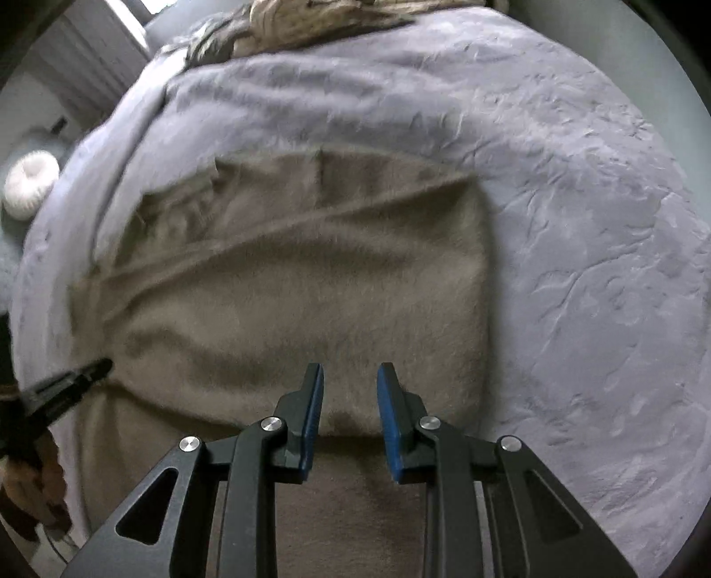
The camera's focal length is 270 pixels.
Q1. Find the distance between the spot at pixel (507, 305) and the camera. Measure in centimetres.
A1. Roughly 13.0 centimetres.

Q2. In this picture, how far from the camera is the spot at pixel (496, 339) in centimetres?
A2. Roughly 12.7 centimetres.

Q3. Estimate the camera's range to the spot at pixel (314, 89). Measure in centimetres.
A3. Roughly 20.3 centimetres.

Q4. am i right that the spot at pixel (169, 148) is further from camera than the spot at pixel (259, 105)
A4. Yes.

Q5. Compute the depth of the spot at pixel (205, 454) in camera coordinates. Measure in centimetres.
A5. Roughly 6.6 centimetres.

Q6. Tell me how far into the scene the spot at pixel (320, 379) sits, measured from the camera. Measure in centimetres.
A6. Roughly 10.9 centimetres.

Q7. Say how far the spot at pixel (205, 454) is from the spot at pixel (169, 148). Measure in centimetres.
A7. Roughly 39.7 centimetres.

